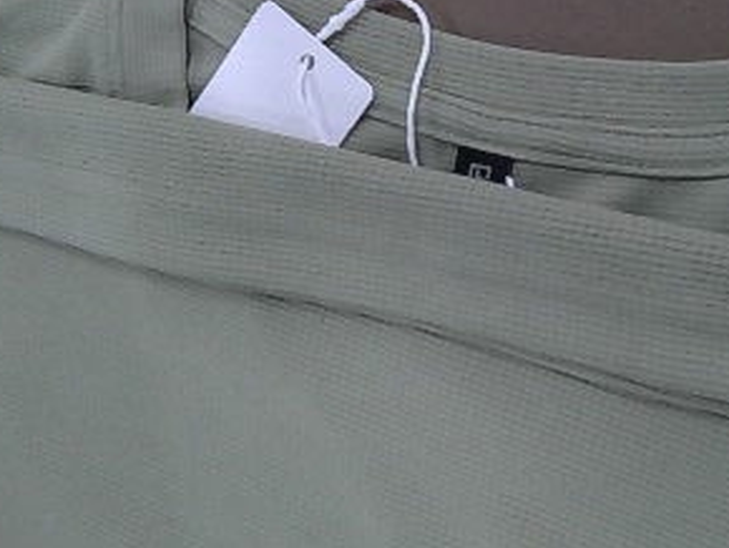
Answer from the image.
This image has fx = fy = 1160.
camera-to-spot at 121,317 distance: 32 cm
sensor-to-spot at 84,79 distance: 32 cm
front-most of the spot at 687,144, the spot at 89,159: The spot at 687,144
